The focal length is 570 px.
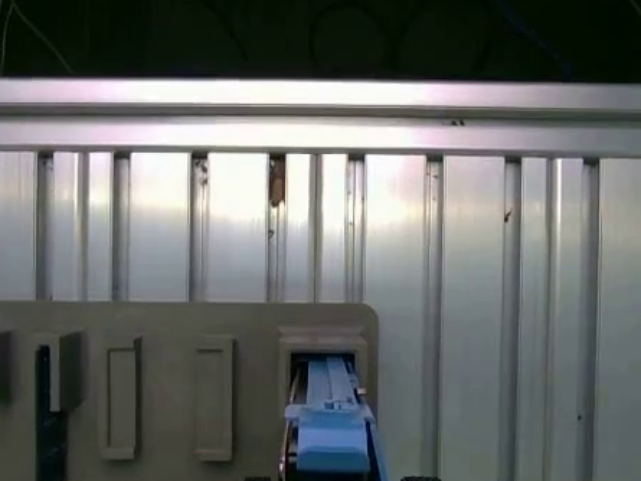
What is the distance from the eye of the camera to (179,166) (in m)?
0.293

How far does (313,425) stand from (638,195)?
0.238 m

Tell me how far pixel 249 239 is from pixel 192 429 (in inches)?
3.90

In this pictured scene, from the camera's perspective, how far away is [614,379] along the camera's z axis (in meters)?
0.292

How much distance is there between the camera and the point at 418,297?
29.2 cm

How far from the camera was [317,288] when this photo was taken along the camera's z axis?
29.2cm

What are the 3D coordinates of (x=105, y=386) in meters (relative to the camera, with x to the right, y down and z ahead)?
(-0.104, 0.071, 0.270)

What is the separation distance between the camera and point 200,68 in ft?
3.686

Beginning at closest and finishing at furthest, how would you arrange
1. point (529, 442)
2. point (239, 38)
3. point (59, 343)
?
point (59, 343) → point (529, 442) → point (239, 38)

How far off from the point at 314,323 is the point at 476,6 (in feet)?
3.390

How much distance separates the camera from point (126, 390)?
0.270 metres

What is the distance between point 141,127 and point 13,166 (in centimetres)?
7.0

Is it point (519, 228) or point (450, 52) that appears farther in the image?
point (450, 52)

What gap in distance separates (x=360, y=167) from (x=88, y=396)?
0.587ft

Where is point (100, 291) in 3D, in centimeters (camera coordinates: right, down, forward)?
(-11.3, 2.6, 28.9)

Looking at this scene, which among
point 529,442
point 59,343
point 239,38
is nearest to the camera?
point 59,343

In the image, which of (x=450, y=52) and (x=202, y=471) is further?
(x=450, y=52)

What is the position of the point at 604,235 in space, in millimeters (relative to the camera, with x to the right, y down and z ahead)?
(145, -2, 296)

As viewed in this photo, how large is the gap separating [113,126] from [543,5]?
1.080m

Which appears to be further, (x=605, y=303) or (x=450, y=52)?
(x=450, y=52)

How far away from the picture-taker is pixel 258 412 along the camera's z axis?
0.276 metres

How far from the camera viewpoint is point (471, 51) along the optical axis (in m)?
1.134

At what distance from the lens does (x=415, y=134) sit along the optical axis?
0.295 m
